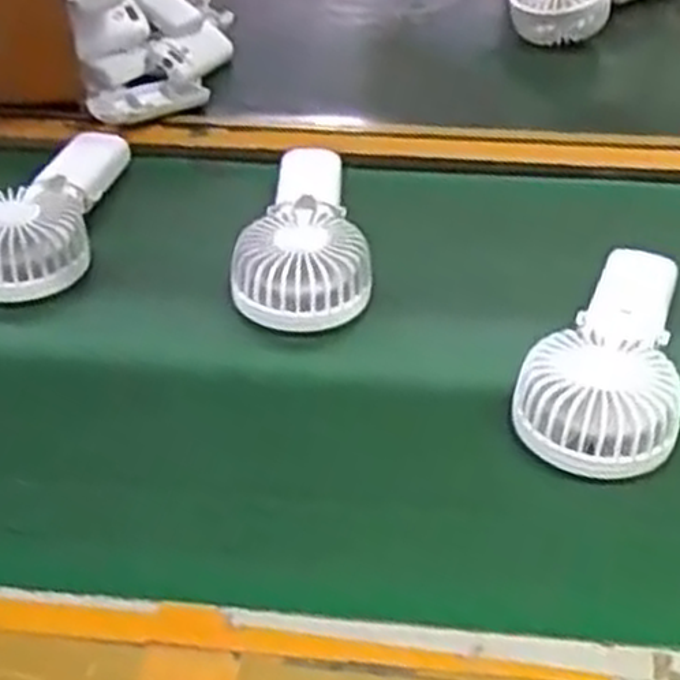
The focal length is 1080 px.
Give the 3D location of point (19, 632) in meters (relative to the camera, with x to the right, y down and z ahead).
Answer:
(-0.148, 0.134, 0.499)

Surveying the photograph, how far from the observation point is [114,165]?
773mm

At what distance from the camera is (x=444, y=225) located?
0.707m

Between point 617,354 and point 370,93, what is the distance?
444mm

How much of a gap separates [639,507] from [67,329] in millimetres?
355

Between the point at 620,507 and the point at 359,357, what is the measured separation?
17.4 cm

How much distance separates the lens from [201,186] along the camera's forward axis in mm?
759

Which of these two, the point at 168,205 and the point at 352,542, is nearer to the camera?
the point at 352,542

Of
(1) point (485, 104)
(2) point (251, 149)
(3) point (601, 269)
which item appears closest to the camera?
(3) point (601, 269)

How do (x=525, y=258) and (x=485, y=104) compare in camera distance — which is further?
(x=485, y=104)

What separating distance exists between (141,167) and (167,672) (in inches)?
16.09

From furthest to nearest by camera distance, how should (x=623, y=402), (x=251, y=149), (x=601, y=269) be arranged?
(x=251, y=149) → (x=601, y=269) → (x=623, y=402)

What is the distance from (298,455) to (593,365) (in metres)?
0.173

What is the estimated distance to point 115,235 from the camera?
2.412 feet

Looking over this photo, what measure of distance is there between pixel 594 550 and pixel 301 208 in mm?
281

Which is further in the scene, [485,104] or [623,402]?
[485,104]

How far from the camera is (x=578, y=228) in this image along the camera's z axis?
0.701 meters

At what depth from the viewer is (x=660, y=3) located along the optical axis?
1.018 metres

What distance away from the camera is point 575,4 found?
3.054ft

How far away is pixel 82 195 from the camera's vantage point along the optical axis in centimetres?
73.4

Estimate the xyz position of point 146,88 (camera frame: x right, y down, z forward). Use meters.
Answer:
(-0.157, -0.204, 0.860)

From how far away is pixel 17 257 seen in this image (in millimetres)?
663

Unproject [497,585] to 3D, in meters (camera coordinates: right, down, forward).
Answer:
(0.087, 0.135, 0.606)
